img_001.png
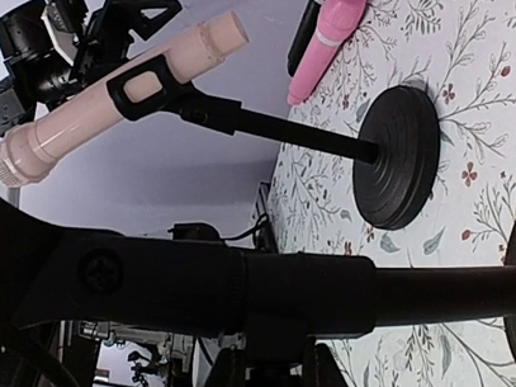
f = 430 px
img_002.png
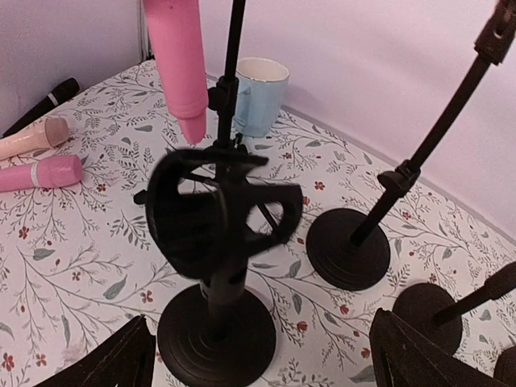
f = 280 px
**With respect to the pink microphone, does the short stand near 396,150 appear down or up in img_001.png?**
Down

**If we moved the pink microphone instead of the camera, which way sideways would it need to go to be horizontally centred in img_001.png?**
Left

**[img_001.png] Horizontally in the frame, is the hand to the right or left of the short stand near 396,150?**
Left

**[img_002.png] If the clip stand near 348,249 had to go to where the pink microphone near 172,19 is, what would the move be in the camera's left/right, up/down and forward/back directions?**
Left: 152mm / up: 163mm / back: 174mm

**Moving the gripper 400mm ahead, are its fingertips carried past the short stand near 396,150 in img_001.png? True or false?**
True

